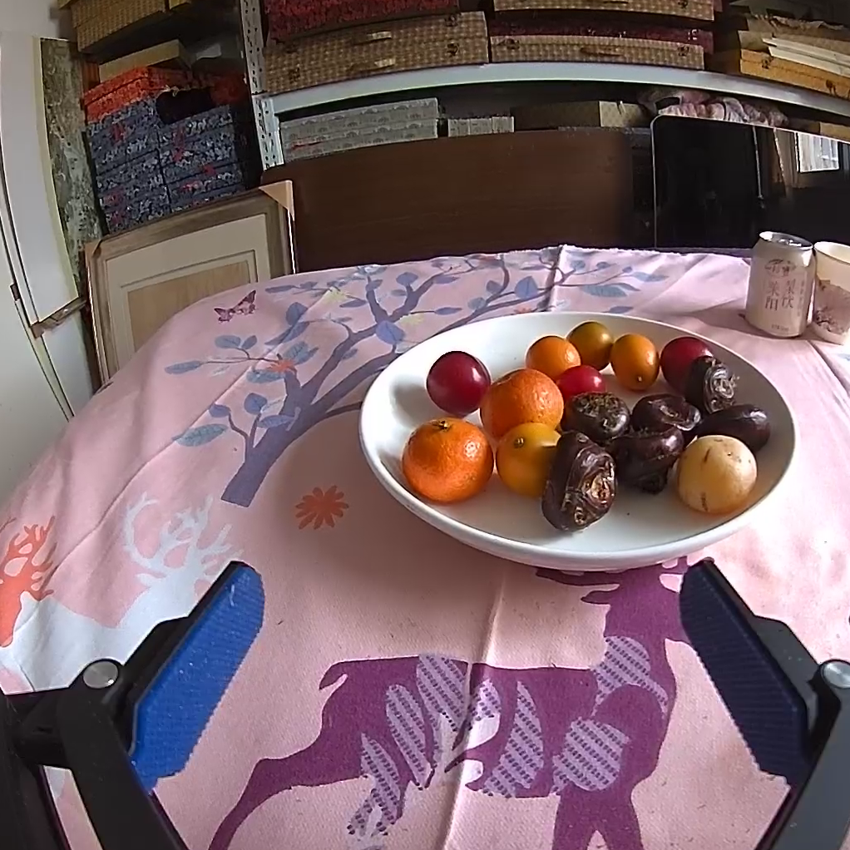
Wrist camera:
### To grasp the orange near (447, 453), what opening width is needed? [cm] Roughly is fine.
approx. 4cm

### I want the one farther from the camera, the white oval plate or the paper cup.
the paper cup

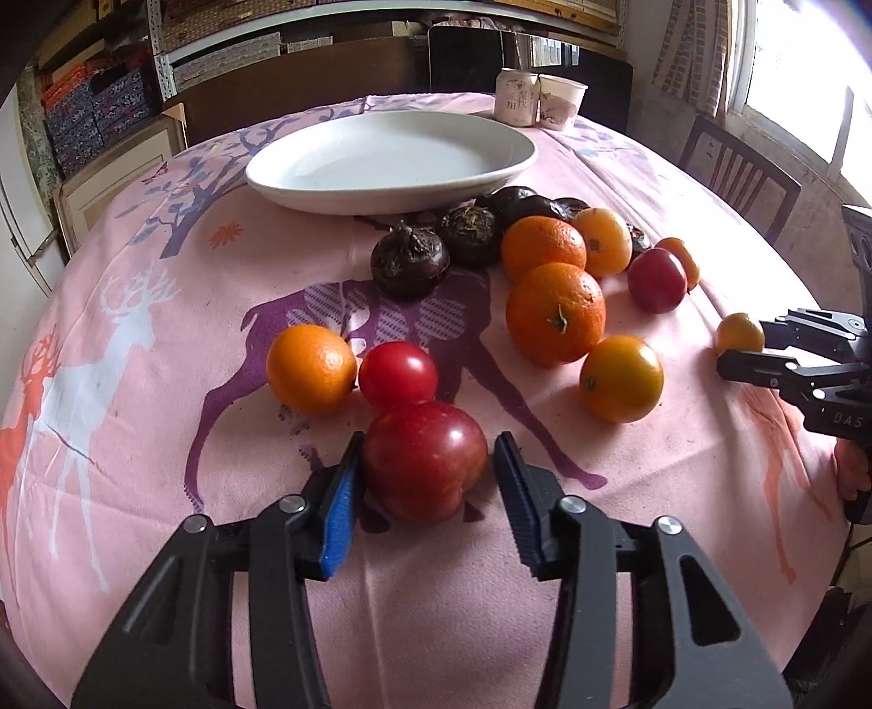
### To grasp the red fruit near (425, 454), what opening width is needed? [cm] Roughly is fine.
approx. 4cm

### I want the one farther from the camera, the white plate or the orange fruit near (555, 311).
the white plate

